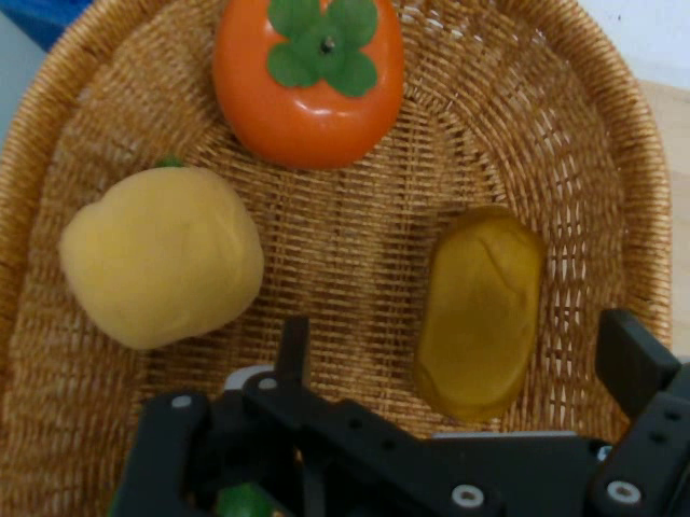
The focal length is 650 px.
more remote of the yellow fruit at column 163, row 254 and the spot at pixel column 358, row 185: The spot at pixel column 358, row 185
